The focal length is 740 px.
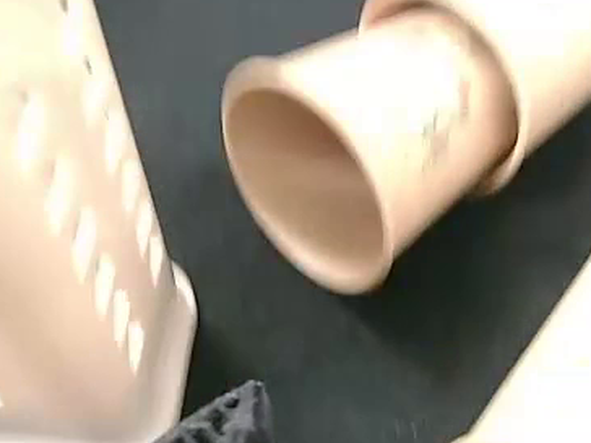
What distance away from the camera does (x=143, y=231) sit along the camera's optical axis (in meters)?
0.183

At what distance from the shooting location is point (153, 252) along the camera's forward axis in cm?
19.2

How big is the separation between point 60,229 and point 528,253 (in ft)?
0.538

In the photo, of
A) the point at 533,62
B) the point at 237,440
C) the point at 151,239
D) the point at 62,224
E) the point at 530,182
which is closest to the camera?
the point at 237,440

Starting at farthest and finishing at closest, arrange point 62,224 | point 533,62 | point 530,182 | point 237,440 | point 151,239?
1. point 530,182
2. point 533,62
3. point 151,239
4. point 62,224
5. point 237,440

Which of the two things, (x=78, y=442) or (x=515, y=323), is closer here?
(x=78, y=442)

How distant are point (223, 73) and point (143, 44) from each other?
0.120 feet

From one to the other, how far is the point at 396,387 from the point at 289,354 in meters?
0.035

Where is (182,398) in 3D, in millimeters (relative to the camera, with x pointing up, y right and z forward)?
(-53, -34, 220)

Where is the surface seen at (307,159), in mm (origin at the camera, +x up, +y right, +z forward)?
(19, 4, 235)

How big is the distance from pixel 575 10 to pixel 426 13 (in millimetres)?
49

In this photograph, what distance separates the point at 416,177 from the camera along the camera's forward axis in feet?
0.641

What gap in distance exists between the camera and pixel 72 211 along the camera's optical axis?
14.3 centimetres

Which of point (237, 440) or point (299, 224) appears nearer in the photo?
point (237, 440)

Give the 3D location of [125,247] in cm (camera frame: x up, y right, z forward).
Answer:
(-0.6, -3.9, 17.1)

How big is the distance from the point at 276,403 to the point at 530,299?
90 mm

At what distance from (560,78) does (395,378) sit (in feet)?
0.343

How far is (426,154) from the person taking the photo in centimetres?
19.8

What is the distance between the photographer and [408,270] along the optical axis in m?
0.245

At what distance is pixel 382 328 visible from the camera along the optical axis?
0.769ft

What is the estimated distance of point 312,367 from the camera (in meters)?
0.228

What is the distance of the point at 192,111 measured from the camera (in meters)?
0.286

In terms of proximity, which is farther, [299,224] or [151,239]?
[299,224]
